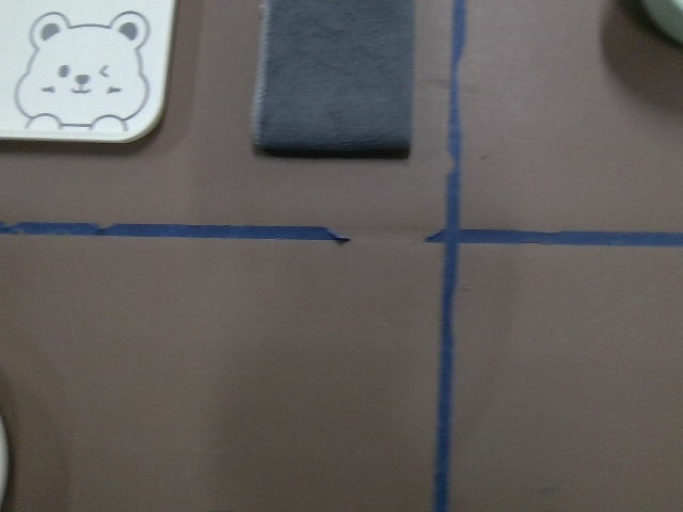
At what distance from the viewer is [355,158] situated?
367 mm

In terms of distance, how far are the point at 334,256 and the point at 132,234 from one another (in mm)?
157

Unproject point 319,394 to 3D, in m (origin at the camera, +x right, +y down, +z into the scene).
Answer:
(-0.017, 0.101, 0.355)

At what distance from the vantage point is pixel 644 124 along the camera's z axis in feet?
1.145

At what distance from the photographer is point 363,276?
0.359 m

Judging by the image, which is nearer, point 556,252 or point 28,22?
point 556,252

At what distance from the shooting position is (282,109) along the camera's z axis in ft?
1.186

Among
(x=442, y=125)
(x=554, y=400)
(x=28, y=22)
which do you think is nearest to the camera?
(x=554, y=400)

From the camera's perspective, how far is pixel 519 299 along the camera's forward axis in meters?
0.347

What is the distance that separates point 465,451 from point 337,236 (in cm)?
17.6

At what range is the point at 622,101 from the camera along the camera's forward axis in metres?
0.352

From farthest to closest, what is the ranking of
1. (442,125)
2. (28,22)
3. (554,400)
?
1. (28,22)
2. (442,125)
3. (554,400)

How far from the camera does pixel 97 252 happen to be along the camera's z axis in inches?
15.01

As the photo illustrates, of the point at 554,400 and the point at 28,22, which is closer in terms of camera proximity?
the point at 554,400

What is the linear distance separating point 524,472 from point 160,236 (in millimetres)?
312

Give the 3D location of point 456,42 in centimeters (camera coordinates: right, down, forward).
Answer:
(8.4, -15.8, 36.8)

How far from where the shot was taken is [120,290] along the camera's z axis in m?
0.377

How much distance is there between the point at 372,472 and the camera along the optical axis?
1.137 ft

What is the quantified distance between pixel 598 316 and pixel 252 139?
281 millimetres

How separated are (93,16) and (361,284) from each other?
30.7 cm

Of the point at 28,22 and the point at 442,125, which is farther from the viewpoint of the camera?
the point at 28,22

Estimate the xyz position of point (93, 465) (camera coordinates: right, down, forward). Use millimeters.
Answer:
(-186, 158, 367)

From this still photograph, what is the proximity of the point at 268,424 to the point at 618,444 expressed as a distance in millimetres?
241
